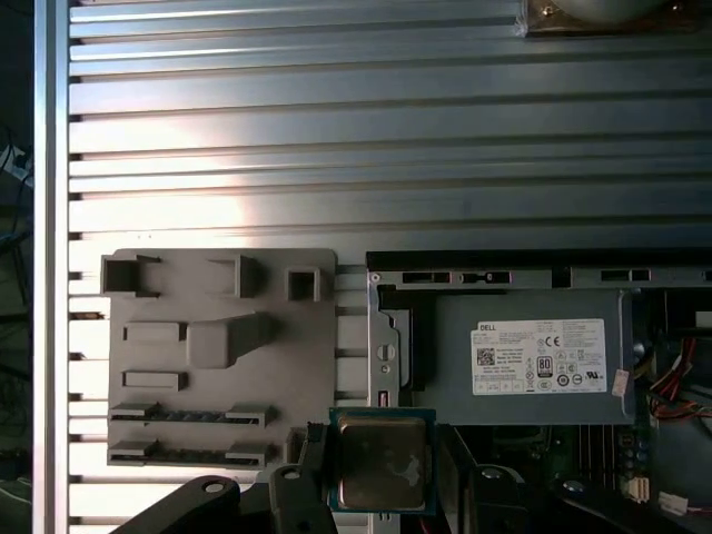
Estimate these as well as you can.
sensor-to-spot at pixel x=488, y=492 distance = 10 centimetres
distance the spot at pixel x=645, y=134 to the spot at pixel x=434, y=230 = 22 centimetres
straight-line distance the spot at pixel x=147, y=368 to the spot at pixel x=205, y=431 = 8 centimetres
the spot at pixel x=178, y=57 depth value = 44 centimetres
